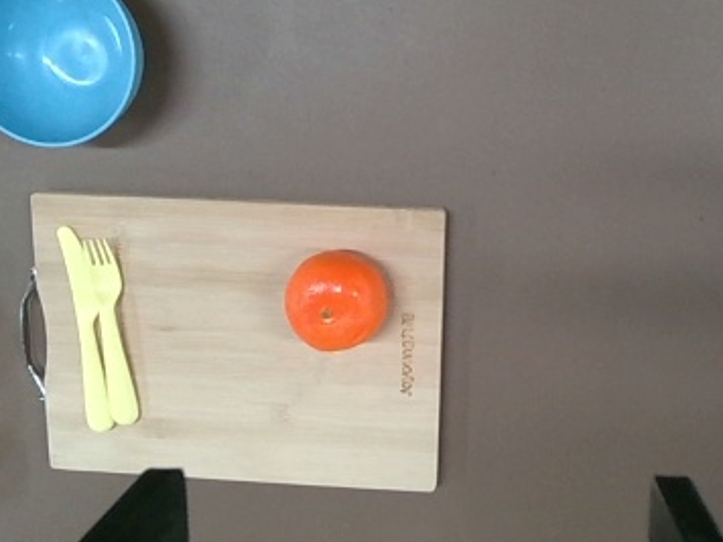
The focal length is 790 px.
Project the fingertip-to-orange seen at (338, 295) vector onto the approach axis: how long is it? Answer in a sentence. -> Depth-wise, along the approach, the orange seen at (338, 295) lies in front of the fingers by 40.3 centimeters.
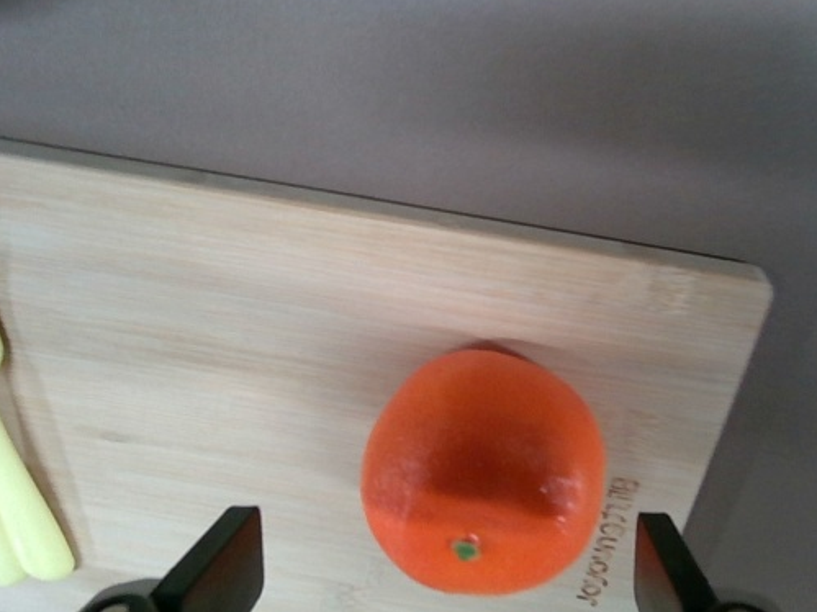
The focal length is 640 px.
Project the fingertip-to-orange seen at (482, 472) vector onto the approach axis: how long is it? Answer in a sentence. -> Depth-wise, along the approach, the orange seen at (482, 472) lies in front of the fingers by 1.1 centimeters.
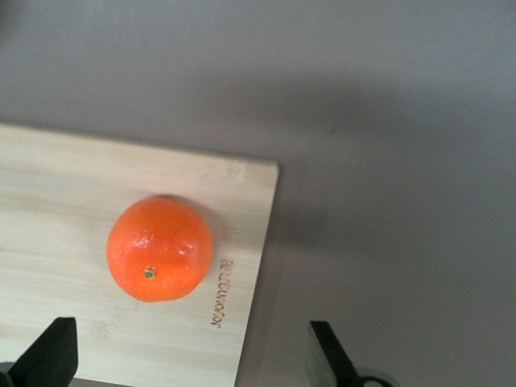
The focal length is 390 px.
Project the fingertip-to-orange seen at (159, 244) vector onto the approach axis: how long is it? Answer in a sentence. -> Depth-wise, along the approach, the orange seen at (159, 244) lies in front of the fingers by 10.0 centimeters.
